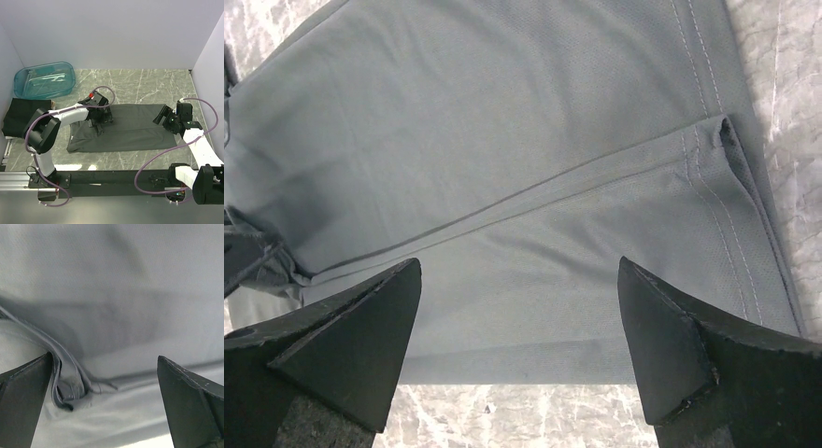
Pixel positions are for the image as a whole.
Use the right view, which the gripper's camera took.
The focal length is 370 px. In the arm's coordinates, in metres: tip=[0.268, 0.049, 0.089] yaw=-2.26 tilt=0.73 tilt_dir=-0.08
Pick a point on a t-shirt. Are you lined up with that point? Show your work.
T-shirt: pixel (505, 140)
Where the gripper would land if lowered vertically: (584, 217)
Offset right in the image ≈ -0.052 m
Offset up in the image ≈ 0.043 m
Image right, in the arm's axes = (cos(yaw), sin(yaw)) = (cos(-2.26), sin(-2.26)) = (-0.636, -0.772)
Image up, in the arm's axes = (-sin(yaw), cos(yaw)) = (0.772, -0.636)
Move = offset right * image right + offset up * image up = -0.052 * (-0.636, -0.772) + 0.043 * (0.772, -0.636) = (0.066, 0.013) m
Goal = tip + move = (0.268, 0.049) + (0.066, 0.013) = (0.334, 0.062) m
Length of the move = sqrt(0.066^2 + 0.013^2) = 0.067 m
Lined up (within 0.02 m)? 0.067 >= 0.02, so no
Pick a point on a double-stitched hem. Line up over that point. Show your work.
Double-stitched hem: pixel (710, 187)
Where the gripper would land if lowered vertically: (584, 217)
Offset right in the image ≈ 0.064 m
Offset up in the image ≈ 0.024 m
Image right, in the arm's axes = (cos(yaw), sin(yaw)) = (cos(-2.26), sin(-2.26)) = (-0.636, -0.772)
Image up, in the arm's axes = (-sin(yaw), cos(yaw)) = (0.772, -0.636)
Move = offset right * image right + offset up * image up = 0.064 * (-0.636, -0.772) + 0.024 * (0.772, -0.636) = (-0.022, -0.065) m
Goal = tip + move = (0.268, 0.049) + (-0.022, -0.065) = (0.246, -0.016) m
Length of the move = sqrt((-0.022)^2 + (-0.065)^2) = 0.069 m
Lined up already (within 0.02 m)? 0.069 >= 0.02, so no
